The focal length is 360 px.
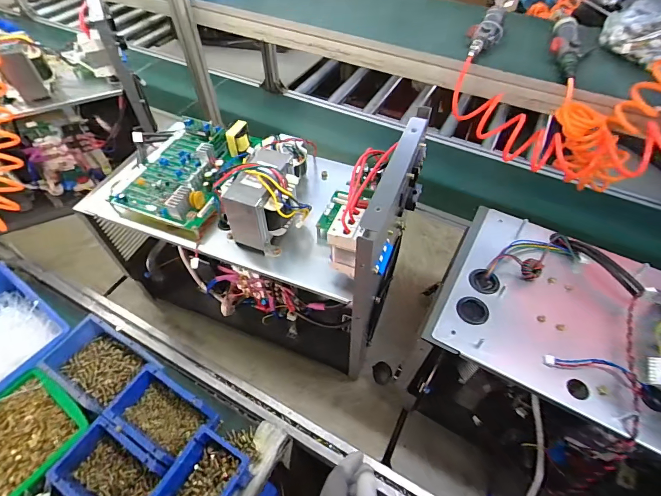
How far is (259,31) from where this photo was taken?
35.94 inches

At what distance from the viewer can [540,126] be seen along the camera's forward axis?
0.69m

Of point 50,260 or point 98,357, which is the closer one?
point 98,357

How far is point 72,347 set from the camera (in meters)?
0.69

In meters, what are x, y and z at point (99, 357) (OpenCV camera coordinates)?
(-0.444, 0.210, 0.699)

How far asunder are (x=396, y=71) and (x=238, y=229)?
0.55 m

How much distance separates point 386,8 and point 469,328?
0.96m

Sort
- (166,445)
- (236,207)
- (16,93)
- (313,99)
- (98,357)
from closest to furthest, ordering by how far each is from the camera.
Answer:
(236,207)
(166,445)
(98,357)
(16,93)
(313,99)

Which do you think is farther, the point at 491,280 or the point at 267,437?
the point at 267,437

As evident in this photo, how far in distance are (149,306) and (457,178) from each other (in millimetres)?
1316

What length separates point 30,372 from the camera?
2.121 ft

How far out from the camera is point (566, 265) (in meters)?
0.52

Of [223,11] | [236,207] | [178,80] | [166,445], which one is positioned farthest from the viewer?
[178,80]

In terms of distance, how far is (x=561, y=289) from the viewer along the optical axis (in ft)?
1.65

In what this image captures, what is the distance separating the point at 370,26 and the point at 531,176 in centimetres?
64.8

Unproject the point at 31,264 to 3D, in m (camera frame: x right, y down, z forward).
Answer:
(-0.746, 0.040, 0.908)

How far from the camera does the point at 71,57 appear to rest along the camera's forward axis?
0.85 metres

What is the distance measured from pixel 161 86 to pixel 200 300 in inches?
43.48

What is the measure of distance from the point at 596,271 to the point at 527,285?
88 mm

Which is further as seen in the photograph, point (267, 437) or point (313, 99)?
point (313, 99)

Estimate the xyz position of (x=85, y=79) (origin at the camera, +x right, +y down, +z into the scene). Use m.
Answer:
(-0.602, -0.412, 0.893)

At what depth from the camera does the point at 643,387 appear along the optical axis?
1.353 feet

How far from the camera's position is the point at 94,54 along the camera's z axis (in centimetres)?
79.7
